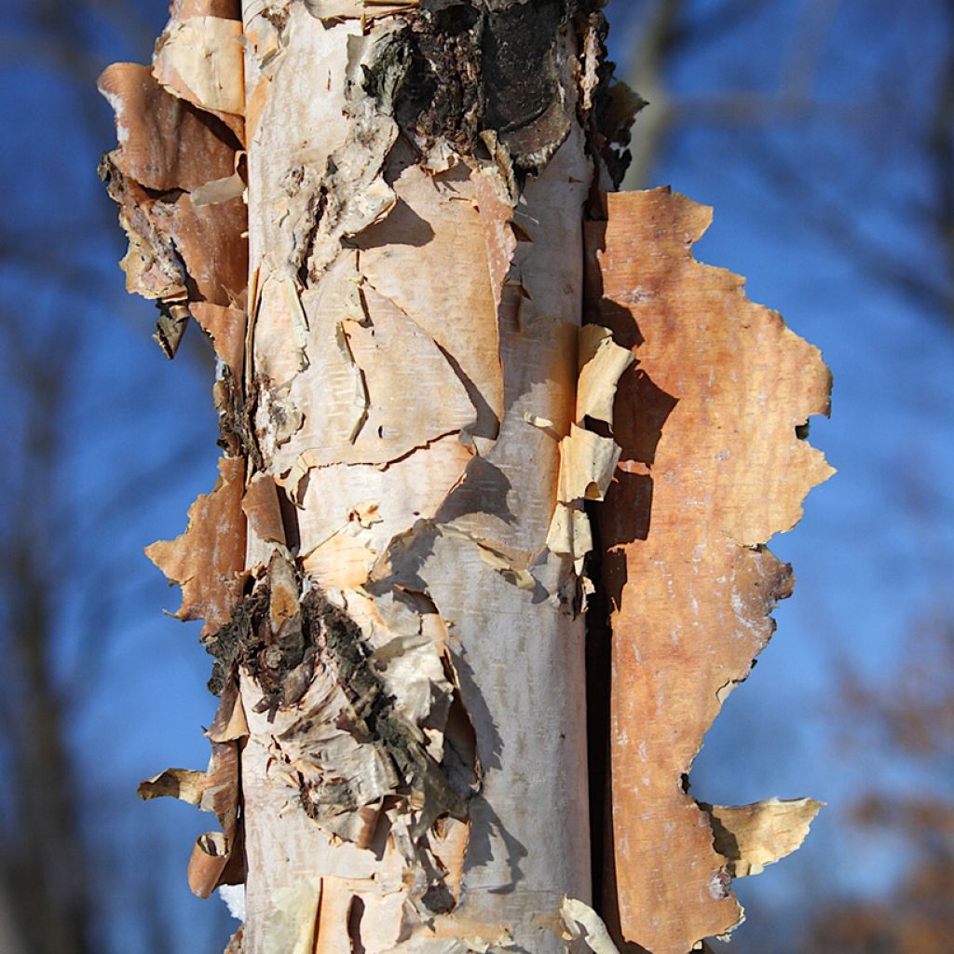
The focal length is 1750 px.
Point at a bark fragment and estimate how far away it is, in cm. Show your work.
Pixel: (209, 551)
Edge pixels: (192, 618), (230, 457)
Size in pixels = √((230 - 192)² + (618 - 457)²) = 165 px
Physical size ≈ 5.3 cm
Depth = focal length × physical size / size in pixels = 1750 × 5.3 / 165 = 56.2 cm
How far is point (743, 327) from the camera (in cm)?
54.5
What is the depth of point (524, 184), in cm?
52.8
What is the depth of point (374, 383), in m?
0.51
